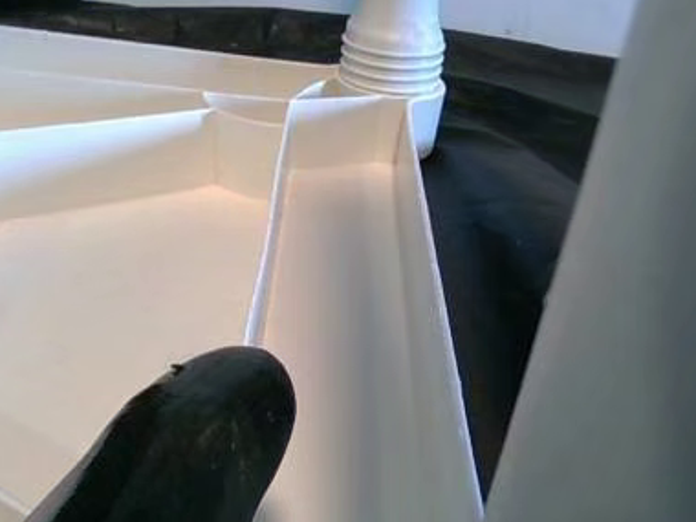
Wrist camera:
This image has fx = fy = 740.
Q1. Is the surface at (174, 228) at a shallower depth than the surface at (182, 473)?
A1. no

Q2. Is the surface at (337, 325) at a shallower depth than the surface at (374, 403)?
A2. no

Q3. Is the surface at (275, 396) at a shallower depth than the surface at (59, 77)?
A3. yes

Q4. Need depth of the surface at (215, 464) from the camera. Use centimeters.
A4. 7.9 cm

Q5. What distance separates the surface at (182, 473) from the surface at (59, 77) in centimeters?
A5. 25.5 cm

Q6. What's the spatial distance between the surface at (275, 396) and the surface at (215, 464) in centimeters?
A6. 2.4 cm

